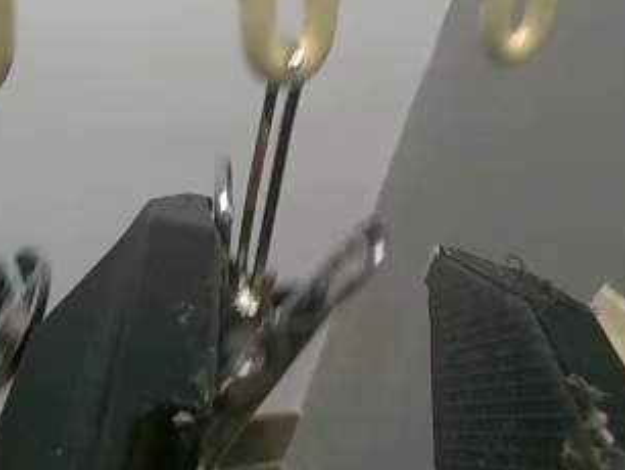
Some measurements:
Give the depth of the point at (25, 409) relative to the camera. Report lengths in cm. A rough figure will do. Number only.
6
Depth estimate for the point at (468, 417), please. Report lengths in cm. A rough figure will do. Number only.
9
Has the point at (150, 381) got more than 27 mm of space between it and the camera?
yes
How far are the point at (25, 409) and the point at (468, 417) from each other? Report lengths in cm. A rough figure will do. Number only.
5
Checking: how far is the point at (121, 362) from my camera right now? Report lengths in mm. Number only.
66
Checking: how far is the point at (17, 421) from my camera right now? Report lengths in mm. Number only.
63
